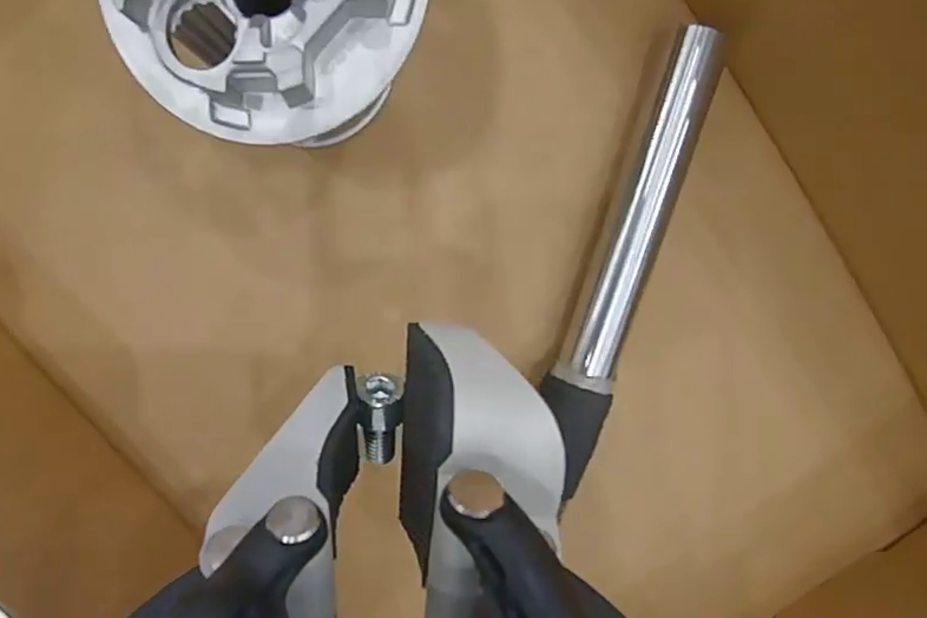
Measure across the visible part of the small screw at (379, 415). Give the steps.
Actual span ≈ 1.9 cm
Edge pixels: (379, 373), (379, 464)
Span in the image = 464 - 373 = 91 px
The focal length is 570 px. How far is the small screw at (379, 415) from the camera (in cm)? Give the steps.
Depth = focal length * actual span / span in the image = 570 * 1.9 / 91 = 11.9 cm
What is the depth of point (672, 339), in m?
0.161
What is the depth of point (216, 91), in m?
0.096
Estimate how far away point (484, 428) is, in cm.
9.6
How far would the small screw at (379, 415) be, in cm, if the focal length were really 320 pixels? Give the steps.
Depth = focal length * actual span / span in the image = 320 * 1.9 / 91 = 6.7 cm
